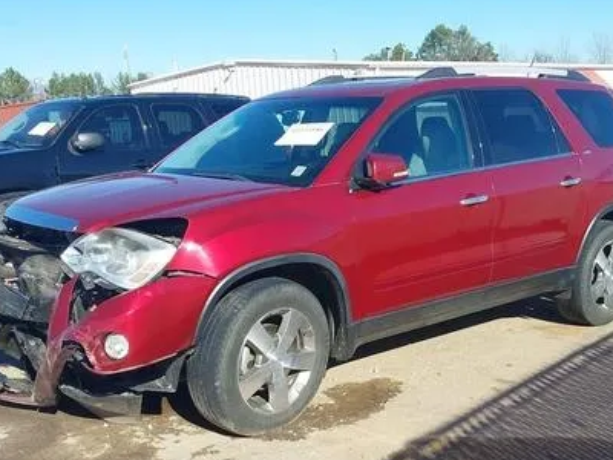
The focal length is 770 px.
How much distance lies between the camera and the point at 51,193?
444 centimetres

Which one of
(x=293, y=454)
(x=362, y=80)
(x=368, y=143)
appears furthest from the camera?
(x=362, y=80)

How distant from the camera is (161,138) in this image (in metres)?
8.58

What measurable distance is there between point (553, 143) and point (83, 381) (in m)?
3.62

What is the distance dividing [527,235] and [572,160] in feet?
2.44

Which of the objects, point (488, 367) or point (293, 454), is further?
point (488, 367)

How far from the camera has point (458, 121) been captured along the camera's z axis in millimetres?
5025

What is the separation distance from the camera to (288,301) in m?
4.00

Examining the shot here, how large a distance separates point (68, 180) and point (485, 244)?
15.5 feet

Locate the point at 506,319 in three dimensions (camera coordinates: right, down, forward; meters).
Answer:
(1.63, 0.73, 6.18)

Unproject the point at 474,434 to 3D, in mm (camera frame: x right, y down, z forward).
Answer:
(885, 1078, 3977)

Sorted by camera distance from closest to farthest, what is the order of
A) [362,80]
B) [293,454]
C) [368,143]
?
[293,454]
[368,143]
[362,80]

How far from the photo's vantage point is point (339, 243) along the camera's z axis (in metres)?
4.18

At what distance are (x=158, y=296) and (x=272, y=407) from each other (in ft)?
3.10

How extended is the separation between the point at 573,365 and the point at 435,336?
1.07 meters

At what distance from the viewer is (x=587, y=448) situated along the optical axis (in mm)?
3773

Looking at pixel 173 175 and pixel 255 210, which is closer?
pixel 255 210

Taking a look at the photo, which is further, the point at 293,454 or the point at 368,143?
the point at 368,143

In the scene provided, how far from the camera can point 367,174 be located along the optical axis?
4301 millimetres

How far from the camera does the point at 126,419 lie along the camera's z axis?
4321 mm

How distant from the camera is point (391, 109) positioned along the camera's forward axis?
15.3 ft

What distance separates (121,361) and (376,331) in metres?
1.60

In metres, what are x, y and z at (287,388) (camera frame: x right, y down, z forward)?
(-0.10, 0.85, 4.08)
